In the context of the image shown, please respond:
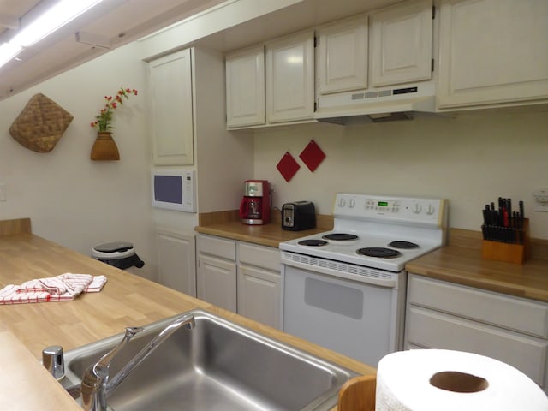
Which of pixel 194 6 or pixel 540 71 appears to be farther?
pixel 540 71

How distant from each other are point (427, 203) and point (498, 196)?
363 millimetres

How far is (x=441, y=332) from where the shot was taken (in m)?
1.71

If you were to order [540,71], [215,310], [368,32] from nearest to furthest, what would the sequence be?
[215,310]
[540,71]
[368,32]

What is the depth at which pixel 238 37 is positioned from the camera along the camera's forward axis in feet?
8.57

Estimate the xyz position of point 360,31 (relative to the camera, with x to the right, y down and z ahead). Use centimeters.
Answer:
(50, -100, 218)

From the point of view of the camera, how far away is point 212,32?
254 centimetres

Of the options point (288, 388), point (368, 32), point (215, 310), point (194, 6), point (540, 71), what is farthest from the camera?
point (368, 32)

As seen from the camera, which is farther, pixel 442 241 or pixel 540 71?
pixel 442 241

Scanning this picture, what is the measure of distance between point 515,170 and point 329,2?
135cm

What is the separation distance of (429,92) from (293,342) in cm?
156

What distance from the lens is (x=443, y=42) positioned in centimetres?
191

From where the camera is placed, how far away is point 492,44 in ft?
5.79

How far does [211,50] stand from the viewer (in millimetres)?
2887

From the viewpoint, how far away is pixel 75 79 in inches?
107

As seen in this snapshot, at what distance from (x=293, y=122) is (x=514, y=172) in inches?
52.3

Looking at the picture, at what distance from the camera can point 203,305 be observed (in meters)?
1.29

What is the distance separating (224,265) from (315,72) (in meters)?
1.44

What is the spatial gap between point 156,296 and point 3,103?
6.46 ft

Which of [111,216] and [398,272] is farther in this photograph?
[111,216]

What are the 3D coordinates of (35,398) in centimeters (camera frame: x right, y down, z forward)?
(-34, 27, 54)

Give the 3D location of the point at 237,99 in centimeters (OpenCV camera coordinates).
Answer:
(-28, -81, 291)

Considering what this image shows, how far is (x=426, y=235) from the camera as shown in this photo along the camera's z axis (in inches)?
88.5
